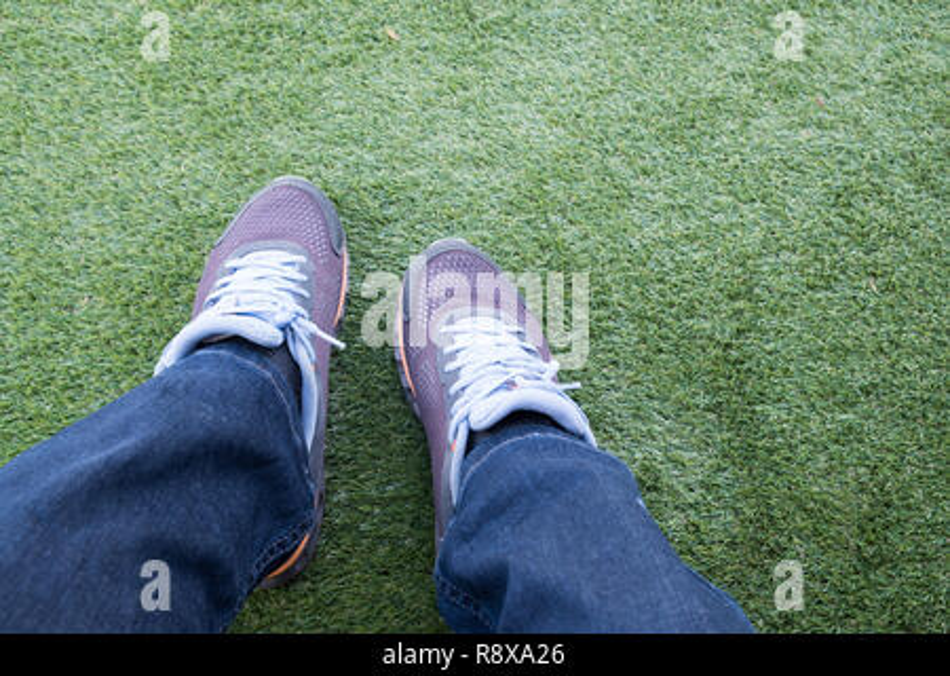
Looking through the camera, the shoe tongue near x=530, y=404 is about forty-eight centimetres away.
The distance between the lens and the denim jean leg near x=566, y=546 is forty centimetres.
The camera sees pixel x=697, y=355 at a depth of sixty-two centimetres.
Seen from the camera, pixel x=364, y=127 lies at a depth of sixty-four centimetres.
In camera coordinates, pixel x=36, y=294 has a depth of sixty centimetres.
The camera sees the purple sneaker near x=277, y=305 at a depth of fifty-five centimetres.
